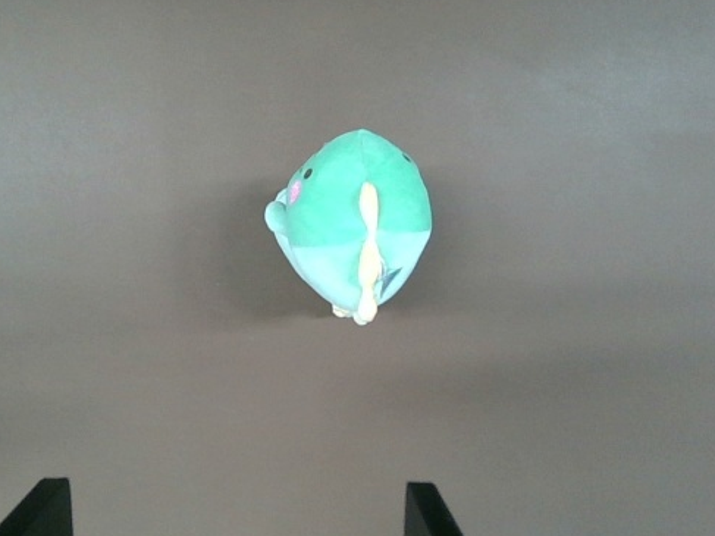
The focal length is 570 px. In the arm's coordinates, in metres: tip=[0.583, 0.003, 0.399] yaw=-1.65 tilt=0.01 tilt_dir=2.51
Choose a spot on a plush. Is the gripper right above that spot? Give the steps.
Plush: pixel (351, 221)
Spot straight below the gripper: (269, 298)
Error right in the picture ≈ 0.057 m
Error up in the picture ≈ 0.076 m
Picture right, in the arm's axes = (cos(yaw), sin(yaw)) = (cos(-1.65), sin(-1.65)) = (-0.079, -0.997)
Picture up, in the arm's axes = (-sin(yaw), cos(yaw)) = (0.997, -0.079)
Move = error right · picture right + error up · picture up = 0.057 · (-0.079, -0.997) + 0.076 · (0.997, -0.079) = (0.071, -0.063) m
New position = tip + move = (0.583, 0.003) + (0.071, -0.063) = (0.654, -0.060) m
Distance to move = √(0.071² + (-0.063)²) = 0.095 m
Lined up (within 0.02 m)? 0.095 ≥ 0.02, so no
